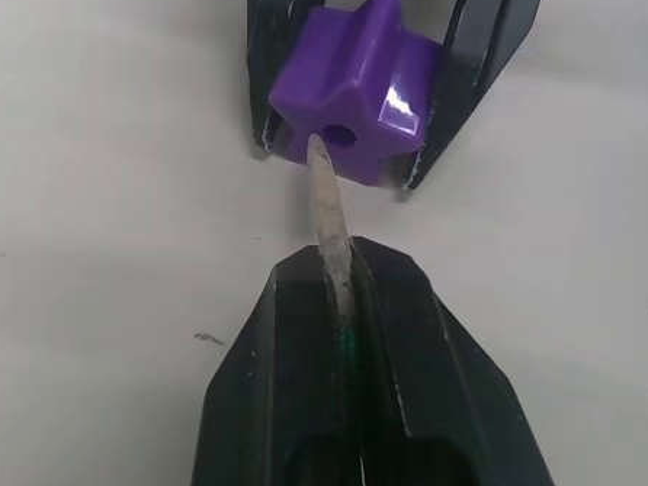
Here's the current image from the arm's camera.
Depth estimate for point (179, 316), please. Give it in cm. Leave out the unit.
11

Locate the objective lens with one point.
No objective lens in view

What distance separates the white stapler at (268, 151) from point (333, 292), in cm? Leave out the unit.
Not in frame

Does the gap between the lens and the purple ridged plastic block exceed 19cm?
No

